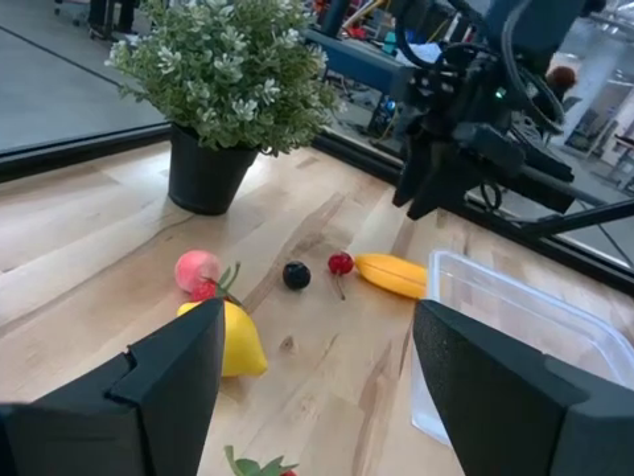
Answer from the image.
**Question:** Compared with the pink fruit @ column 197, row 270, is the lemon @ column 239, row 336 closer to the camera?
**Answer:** Yes

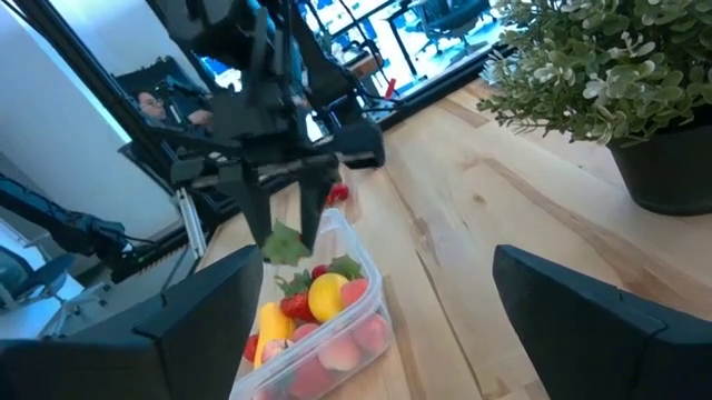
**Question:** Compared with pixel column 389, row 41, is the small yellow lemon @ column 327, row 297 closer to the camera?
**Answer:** Yes

